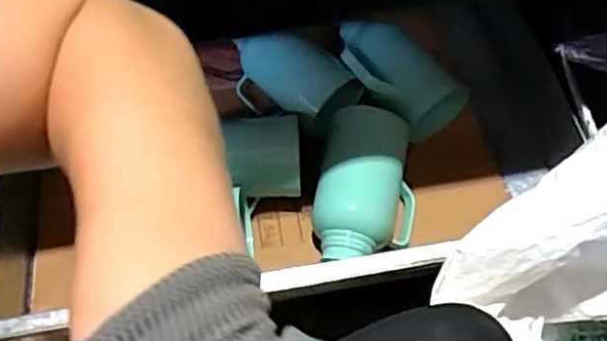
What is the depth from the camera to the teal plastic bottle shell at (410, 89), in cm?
106.7
